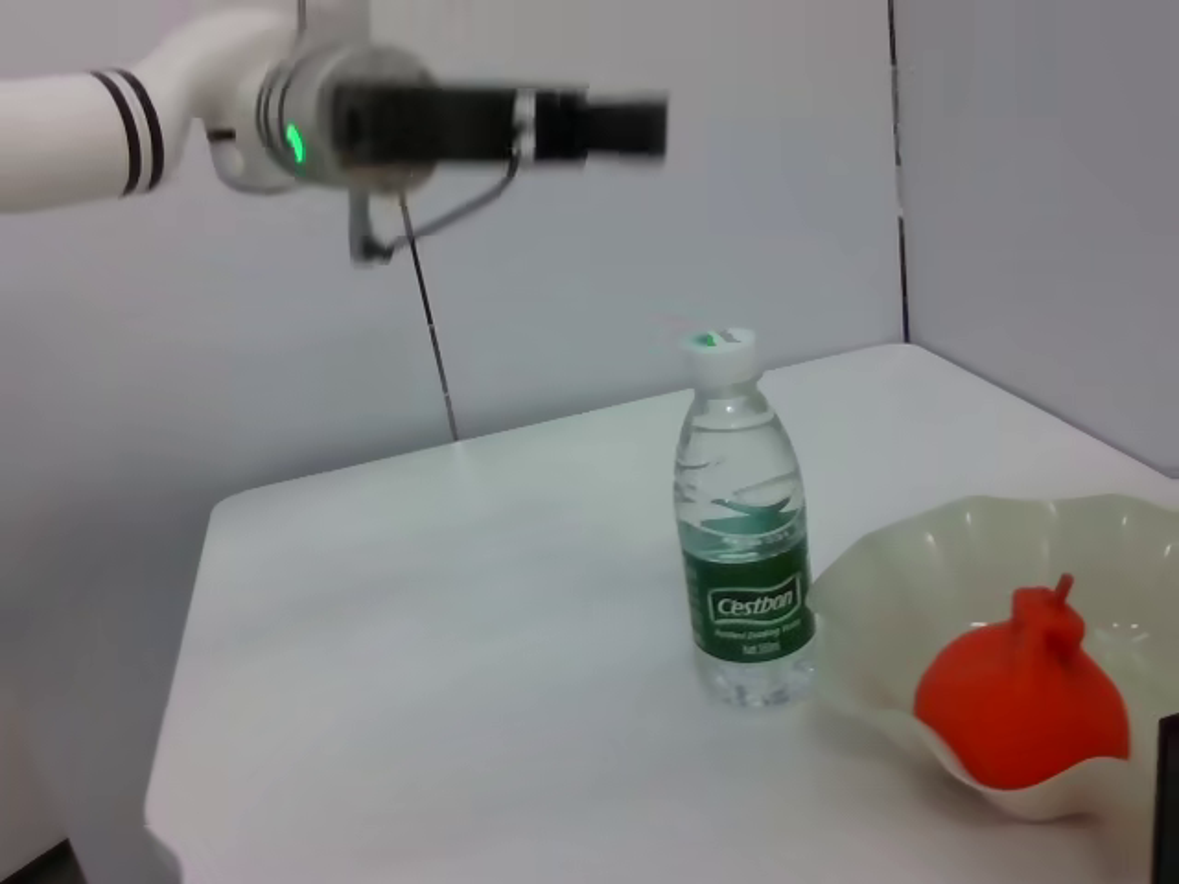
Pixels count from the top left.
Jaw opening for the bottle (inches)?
2.3in.

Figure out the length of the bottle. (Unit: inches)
7.1in.

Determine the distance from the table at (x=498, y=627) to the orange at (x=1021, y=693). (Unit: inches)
12.1in.

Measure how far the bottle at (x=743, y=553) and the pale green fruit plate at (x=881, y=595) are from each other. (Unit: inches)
3.4in.

